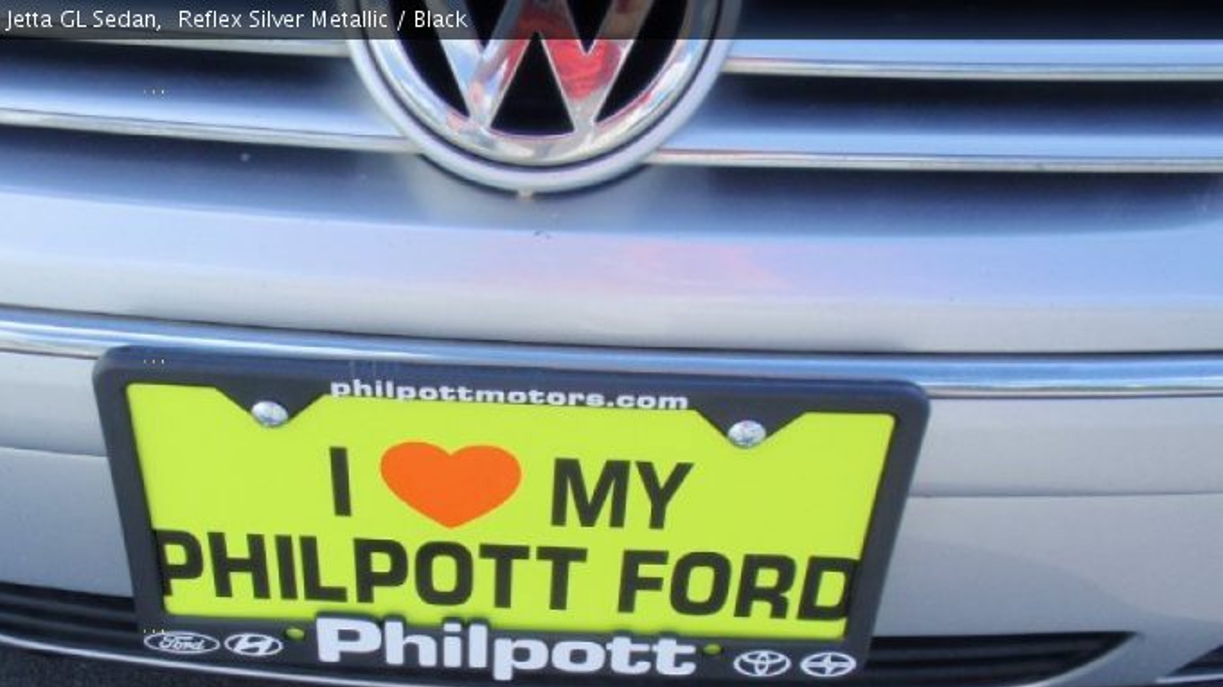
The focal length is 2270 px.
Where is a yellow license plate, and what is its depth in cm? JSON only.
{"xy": [509, 518], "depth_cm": 90.2}
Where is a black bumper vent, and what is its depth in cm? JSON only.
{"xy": [883, 664], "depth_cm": 97.8}
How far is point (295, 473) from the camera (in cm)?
89.5
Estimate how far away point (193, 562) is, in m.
0.929
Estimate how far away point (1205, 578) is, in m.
0.932
